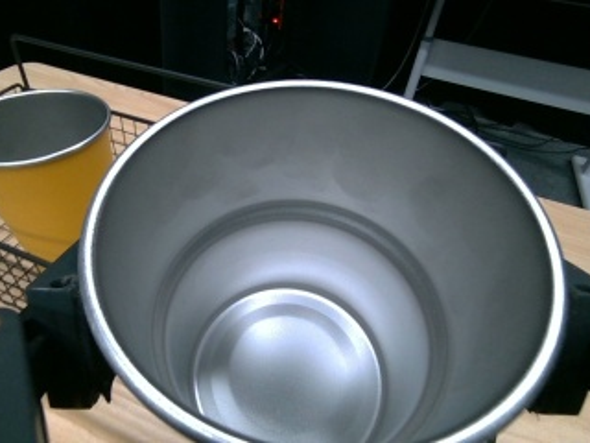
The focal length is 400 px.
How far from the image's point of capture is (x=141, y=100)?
476mm

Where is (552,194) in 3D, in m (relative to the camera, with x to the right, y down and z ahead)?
(0.952, -0.099, 1.563)

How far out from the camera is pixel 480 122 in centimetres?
193.6

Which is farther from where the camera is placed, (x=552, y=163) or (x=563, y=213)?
(x=552, y=163)

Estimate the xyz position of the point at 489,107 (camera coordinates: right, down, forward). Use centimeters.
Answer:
(93.4, -54.8, 200.7)

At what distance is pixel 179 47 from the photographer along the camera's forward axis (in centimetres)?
163.6

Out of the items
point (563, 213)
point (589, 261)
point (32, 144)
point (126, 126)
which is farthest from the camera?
point (126, 126)

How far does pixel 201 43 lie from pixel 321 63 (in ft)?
1.822

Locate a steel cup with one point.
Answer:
(319, 268)

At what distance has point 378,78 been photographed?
6.364ft

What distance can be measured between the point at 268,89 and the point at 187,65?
5.826 feet

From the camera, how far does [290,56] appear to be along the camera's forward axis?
79.55 inches

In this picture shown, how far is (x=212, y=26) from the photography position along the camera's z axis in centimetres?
155.5

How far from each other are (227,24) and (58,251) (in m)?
1.554

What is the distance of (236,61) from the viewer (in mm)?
1729

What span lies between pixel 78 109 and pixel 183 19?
5.051 feet

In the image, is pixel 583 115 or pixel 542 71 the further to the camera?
pixel 583 115

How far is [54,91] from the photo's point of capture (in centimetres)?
24.1
